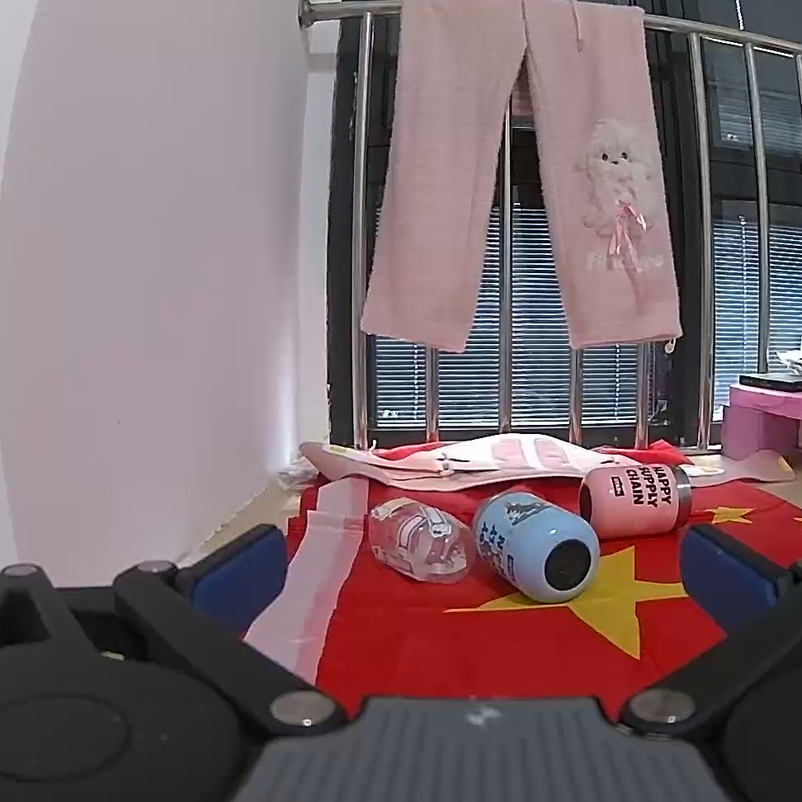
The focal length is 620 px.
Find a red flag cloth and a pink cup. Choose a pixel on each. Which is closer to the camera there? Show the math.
Red flag cloth: at (573, 644), depth: about 43.1 cm
Pink cup: at (636, 500), depth: about 65.9 cm
Depths: 43.1 < 65.9
Closer: red flag cloth
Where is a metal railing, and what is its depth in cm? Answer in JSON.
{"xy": [705, 239], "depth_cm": 113.8}
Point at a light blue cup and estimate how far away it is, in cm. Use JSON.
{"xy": [535, 547], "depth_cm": 49.9}
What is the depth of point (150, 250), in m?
0.517
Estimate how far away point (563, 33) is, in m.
1.028
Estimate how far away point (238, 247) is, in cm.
79.0
